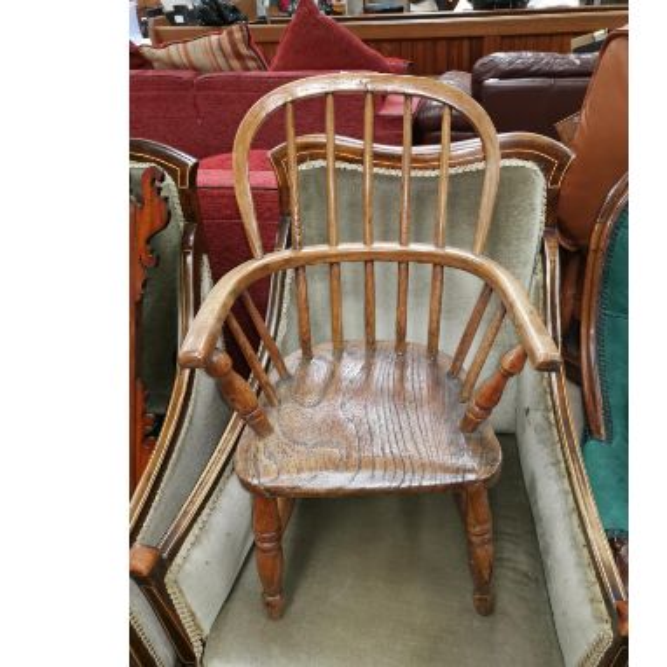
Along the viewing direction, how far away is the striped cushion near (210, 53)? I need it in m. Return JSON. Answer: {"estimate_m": 3.01}
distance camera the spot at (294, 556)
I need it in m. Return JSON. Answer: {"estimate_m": 1.75}
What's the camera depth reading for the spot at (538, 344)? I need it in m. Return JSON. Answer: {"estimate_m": 1.44}
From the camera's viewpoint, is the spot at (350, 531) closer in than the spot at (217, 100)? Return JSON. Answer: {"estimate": true}
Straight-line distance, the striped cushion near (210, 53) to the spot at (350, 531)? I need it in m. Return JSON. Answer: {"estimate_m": 1.85}
